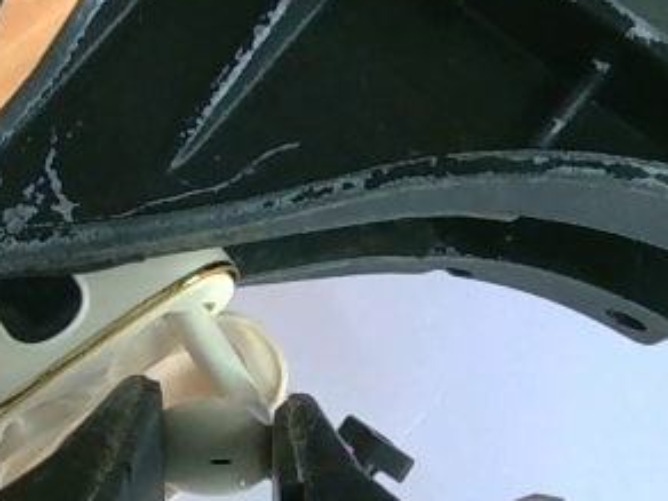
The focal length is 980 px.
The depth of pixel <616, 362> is 765 mm.
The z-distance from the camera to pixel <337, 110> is 136 mm.
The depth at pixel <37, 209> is 133 mm.
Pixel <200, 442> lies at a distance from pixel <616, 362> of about 669 mm.
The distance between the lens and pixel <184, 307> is 142 mm.
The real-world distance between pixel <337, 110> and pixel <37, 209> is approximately 43 mm.
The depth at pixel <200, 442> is 140 mm.
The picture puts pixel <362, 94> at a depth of 136 mm.
